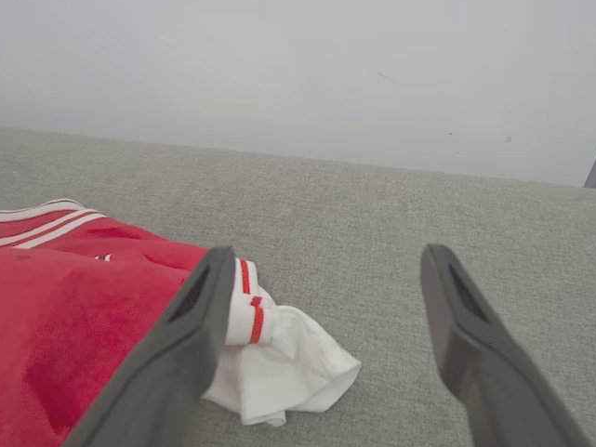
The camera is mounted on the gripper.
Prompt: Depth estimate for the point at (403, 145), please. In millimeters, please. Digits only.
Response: 547

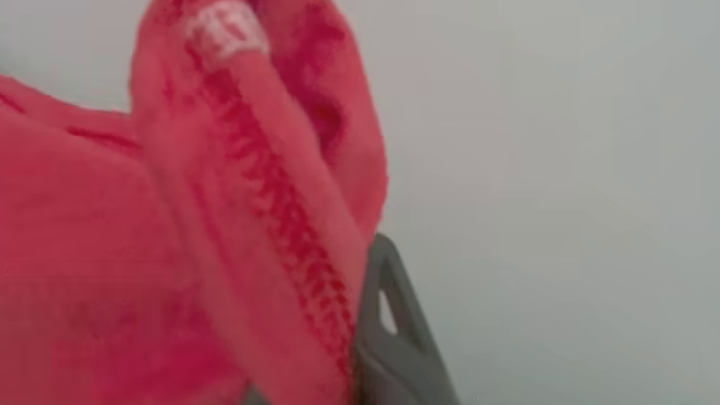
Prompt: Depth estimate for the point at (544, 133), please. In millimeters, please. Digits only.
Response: 333

